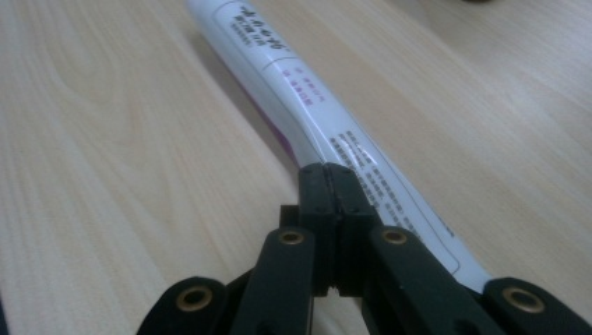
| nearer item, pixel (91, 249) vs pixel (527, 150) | pixel (91, 249) |
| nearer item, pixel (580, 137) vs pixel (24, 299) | pixel (24, 299) |
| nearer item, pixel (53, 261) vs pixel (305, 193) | pixel (305, 193) |
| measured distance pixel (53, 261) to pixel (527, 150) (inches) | 8 |
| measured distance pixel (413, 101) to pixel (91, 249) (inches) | 6 |
